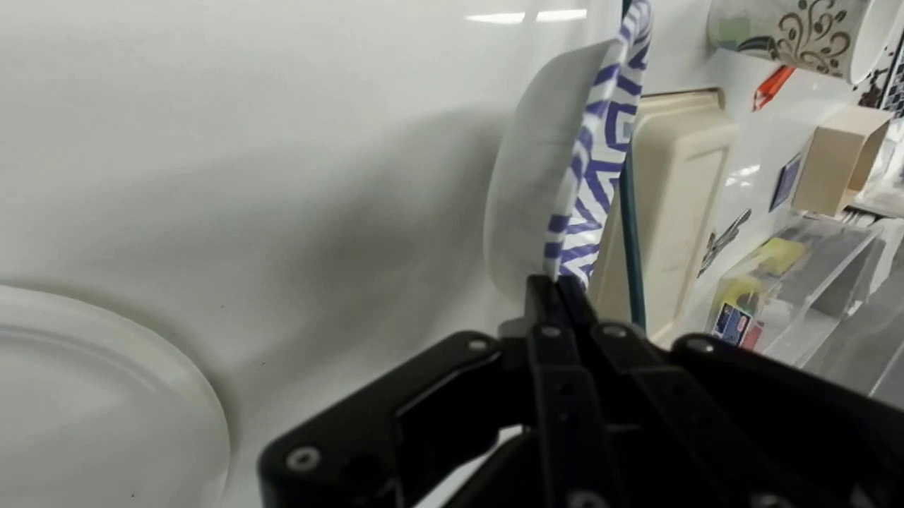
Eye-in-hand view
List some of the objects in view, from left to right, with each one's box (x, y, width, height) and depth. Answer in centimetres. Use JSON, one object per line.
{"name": "white plate", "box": [0, 286, 230, 222], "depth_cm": 21.5}
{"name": "beige plastic tray", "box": [588, 91, 150, 255], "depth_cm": 32.3}
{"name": "white patterned paper cup", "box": [708, 0, 195, 84], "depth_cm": 35.7}
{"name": "clear plastic container", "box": [708, 216, 168, 150], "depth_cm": 81.0}
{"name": "red object", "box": [753, 66, 43, 45], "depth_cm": 56.7}
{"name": "yellow sponge", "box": [757, 238, 49, 38], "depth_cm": 77.3}
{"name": "beige cardboard box", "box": [792, 105, 100, 111], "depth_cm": 74.1}

